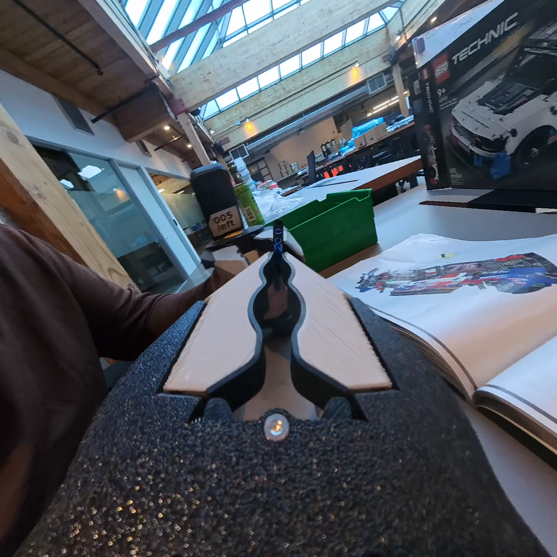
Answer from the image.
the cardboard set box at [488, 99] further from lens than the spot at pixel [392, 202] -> no
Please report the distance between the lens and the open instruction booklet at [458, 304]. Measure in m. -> 0.189 metres
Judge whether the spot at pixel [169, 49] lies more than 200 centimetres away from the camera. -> yes
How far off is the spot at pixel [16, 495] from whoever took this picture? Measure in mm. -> 226 millimetres
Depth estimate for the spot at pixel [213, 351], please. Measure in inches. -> 2.9 inches
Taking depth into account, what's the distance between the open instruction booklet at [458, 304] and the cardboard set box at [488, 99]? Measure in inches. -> 16.7 inches
